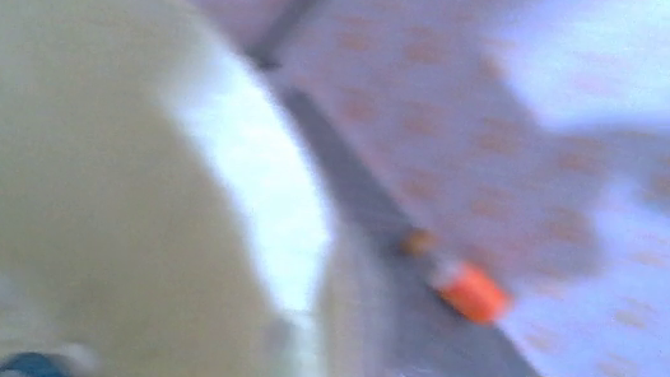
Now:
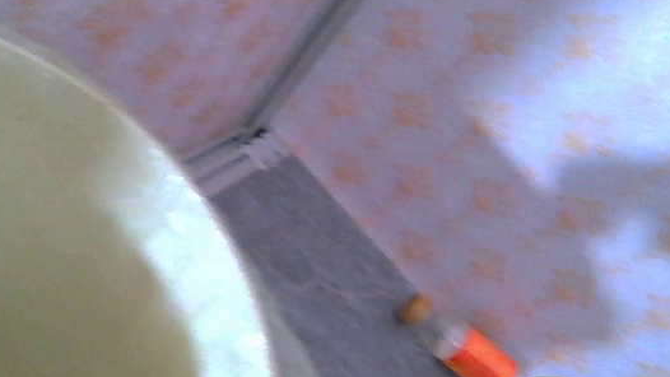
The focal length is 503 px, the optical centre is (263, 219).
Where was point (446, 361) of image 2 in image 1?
[439, 291]
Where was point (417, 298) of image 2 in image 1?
[414, 232]
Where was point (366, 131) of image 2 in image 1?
[377, 67]
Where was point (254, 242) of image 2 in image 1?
hidden
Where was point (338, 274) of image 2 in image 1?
[343, 207]
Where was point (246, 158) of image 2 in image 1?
hidden
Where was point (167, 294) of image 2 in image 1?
[225, 199]
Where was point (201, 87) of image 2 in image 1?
[219, 13]
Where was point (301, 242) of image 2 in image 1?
hidden
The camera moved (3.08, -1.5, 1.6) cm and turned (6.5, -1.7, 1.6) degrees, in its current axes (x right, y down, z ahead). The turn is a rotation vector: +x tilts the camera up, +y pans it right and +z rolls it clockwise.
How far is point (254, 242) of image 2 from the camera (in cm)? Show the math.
Same point in image 1: hidden, so can't triangulate
Depth ≈ 59.4 cm
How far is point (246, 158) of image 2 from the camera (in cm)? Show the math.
Same point in image 1: hidden, so can't triangulate
Depth ≈ 67.6 cm
